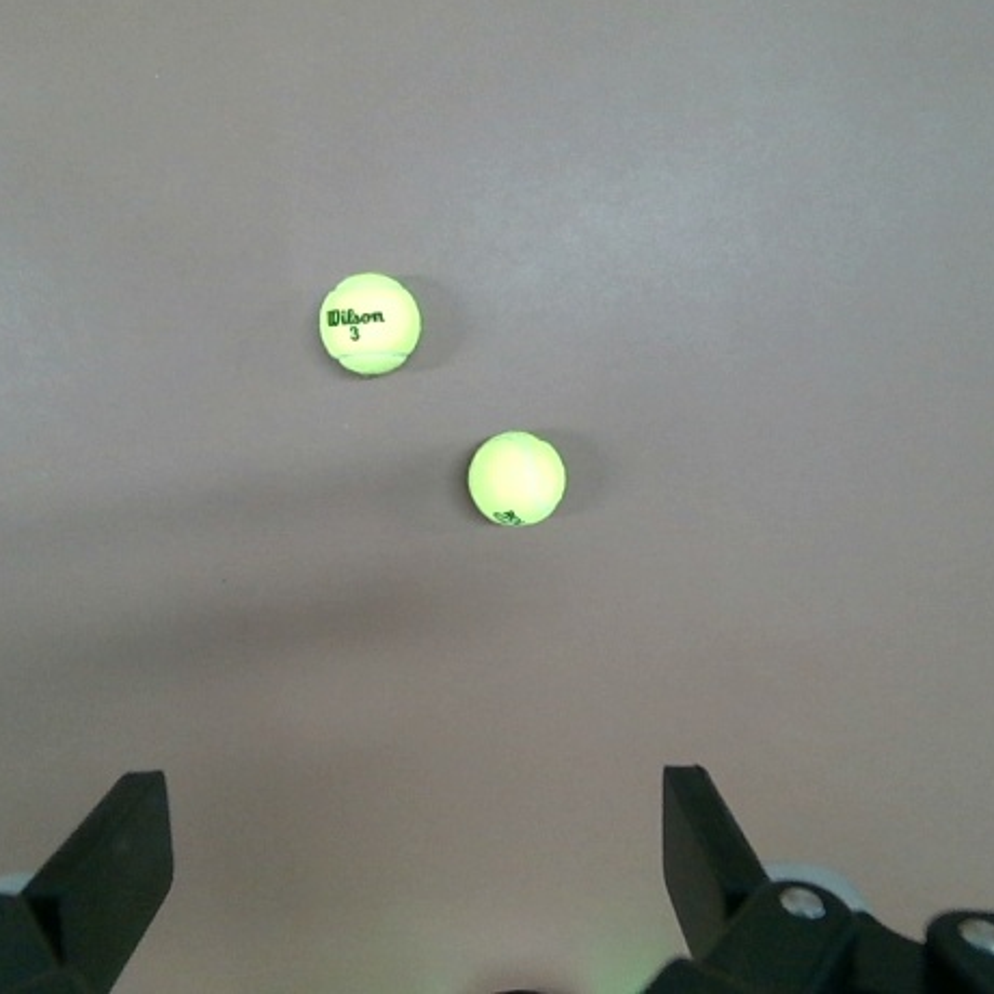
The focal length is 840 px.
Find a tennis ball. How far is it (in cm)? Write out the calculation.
Pixel: (368, 318)
Endpoints: (334, 287), (406, 359)
Span in pixels = sqrt((406 - 334)^2 + (359 - 287)^2) = 102 px
Real span ≈ 6.7 cm
Distance from the camera = focal length * real span / span in pixels = 840 * 6.7 / 102 = 55.2 cm
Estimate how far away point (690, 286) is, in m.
0.60
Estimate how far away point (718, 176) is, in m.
0.59
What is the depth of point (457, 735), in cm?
66.2
